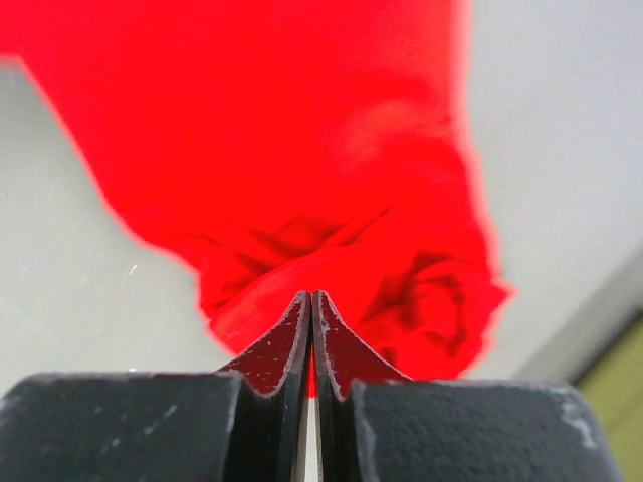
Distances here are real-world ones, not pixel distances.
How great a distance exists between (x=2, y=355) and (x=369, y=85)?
0.835 ft

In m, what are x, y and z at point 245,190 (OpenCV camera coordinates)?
(-0.043, -0.031, 0.223)

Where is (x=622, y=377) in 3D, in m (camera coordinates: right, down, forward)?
(0.277, 0.122, 0.358)

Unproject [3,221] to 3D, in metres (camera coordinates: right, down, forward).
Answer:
(-0.162, -0.012, 0.199)

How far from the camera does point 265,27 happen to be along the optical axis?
19.2 cm

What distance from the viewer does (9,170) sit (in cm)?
19.4

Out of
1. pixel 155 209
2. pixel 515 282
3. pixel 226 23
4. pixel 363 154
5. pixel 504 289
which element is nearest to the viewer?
pixel 226 23

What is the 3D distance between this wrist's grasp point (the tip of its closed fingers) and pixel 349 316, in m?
0.095

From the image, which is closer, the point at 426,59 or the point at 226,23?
the point at 226,23

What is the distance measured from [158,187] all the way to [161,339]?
0.097 metres

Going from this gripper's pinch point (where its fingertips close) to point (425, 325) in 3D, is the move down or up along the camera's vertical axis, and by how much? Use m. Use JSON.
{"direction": "down", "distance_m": 0.028}

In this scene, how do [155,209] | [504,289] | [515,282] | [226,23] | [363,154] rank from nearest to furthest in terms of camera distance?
[226,23] < [155,209] < [363,154] < [504,289] < [515,282]

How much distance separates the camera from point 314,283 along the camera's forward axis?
22.1 centimetres

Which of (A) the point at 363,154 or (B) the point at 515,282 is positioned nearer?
(A) the point at 363,154

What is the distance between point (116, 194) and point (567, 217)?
345mm

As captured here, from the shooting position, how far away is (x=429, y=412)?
3.2 cm

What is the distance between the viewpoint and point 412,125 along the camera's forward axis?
24.4 cm

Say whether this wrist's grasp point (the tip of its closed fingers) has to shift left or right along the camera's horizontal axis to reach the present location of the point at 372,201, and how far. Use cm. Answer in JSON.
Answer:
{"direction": "right", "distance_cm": 3.6}

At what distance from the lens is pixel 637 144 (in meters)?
0.342

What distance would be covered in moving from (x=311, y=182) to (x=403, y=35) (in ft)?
0.316

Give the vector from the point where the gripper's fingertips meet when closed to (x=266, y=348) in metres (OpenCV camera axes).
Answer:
(-0.009, 0.003, -0.060)

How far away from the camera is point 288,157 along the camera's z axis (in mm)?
223

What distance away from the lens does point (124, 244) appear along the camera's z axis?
221 mm

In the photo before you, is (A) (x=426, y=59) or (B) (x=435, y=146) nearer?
(A) (x=426, y=59)

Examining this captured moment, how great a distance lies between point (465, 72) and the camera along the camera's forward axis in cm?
26.6

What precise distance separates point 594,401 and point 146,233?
1.330 ft

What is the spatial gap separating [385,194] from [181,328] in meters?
0.154
